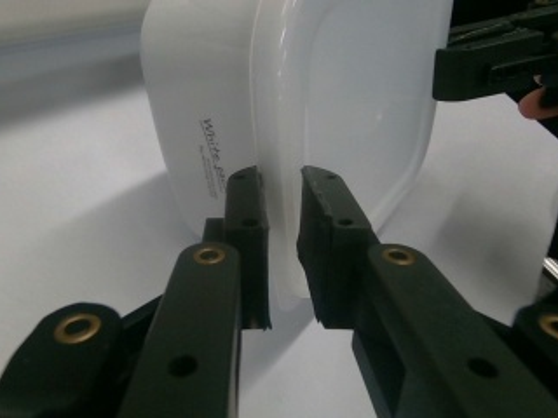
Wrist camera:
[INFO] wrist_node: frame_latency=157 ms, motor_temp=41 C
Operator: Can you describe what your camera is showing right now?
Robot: My black gripper fingers are closed around the edge of a white plastic container above a pale surface, with part of another black gripper and a fingertip visible at the upper right.
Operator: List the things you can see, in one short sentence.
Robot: I can see a white plastic container, black gripper fingers, another black gripper part, a fingertip and a pale surface.
Operator: Distance of pixel 51,75 relative to the container seen at 306,114, in centimetres?
Robot: 15.3
Operator: Seen from the camera, which is farther off, the container seen at 306,114 or pixel 487,270?
Robot: pixel 487,270
Operator: I want to know how far pixel 51,75 is from the camera. [centimetres]
Robot: 18.5
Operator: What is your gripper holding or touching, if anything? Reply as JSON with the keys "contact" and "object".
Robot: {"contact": true, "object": "white plastic container"}
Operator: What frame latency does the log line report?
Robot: The log line reports a frame latency of 157 ms.
